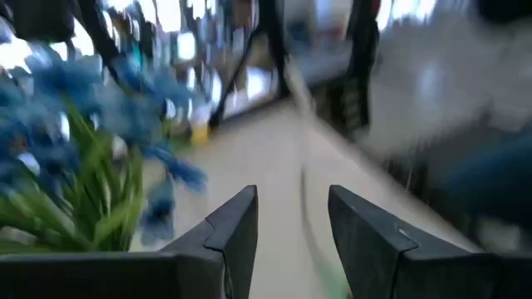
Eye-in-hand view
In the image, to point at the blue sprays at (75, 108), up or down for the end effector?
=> up
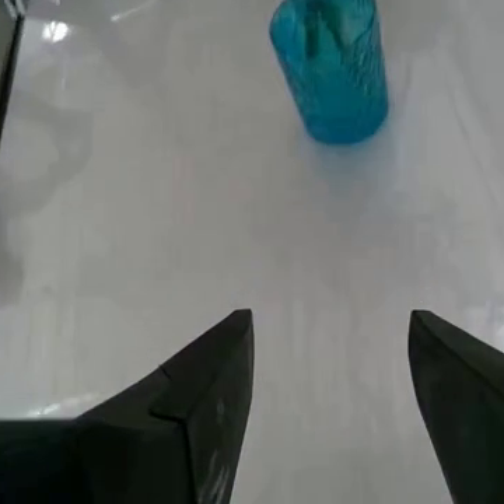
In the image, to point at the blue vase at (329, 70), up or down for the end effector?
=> up
